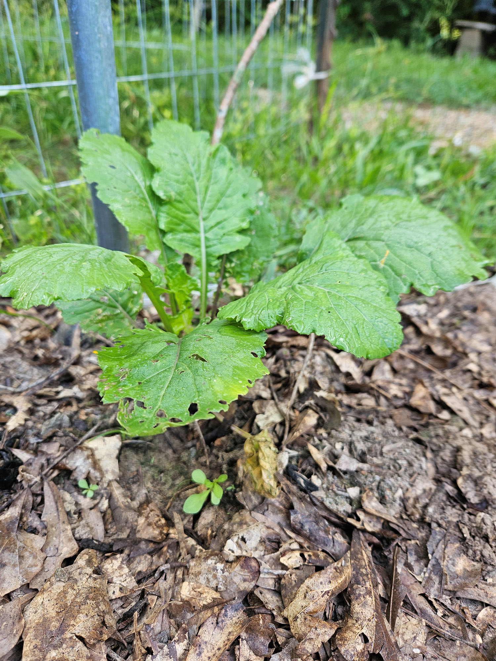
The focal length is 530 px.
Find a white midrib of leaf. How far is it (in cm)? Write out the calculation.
Location: (201, 243)
Endpoints: (188, 154), (204, 316)
Size in the image = sqrt((204 - 188)**2 + (316 - 154)**2) = 163 px
True size ~ 13.5 cm
Depth = focal length * true size / size in the image = 530 * 13.5 / 163 = 43.9 cm
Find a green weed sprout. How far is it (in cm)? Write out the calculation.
Location: (203, 495)
Endpoints: (186, 513), (222, 474)
Size in the image = sqrt((222 - 186)**2 + (513 - 474)**2) = 53 px
True size ~ 3.4 cm
Depth = focal length * true size / size in the image = 530 * 3.4 / 53 = 34.0 cm
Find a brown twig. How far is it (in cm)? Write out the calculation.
Location: (297, 384)
Endpoints: (282, 445), (312, 332)
Size in the image = sqrt((312 - 282)**2 + (445 - 332)**2) = 117 px
True size ~ 9.0 cm
Depth = focal length * true size / size in the image = 530 * 9.0 / 117 = 40.8 cm
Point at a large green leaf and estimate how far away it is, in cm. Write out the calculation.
Location: (402, 242)
Endpoints: (316, 220), (486, 274)
Size in the image = sqrt((486 - 316)**2 + (274 - 220)**2) = 178 px
True size ~ 14.0 cm
Depth = focal length * true size / size in the image = 530 * 14.0 / 178 = 41.7 cm
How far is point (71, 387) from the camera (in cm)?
41.9
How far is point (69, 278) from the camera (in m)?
0.30
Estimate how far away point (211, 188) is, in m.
0.45
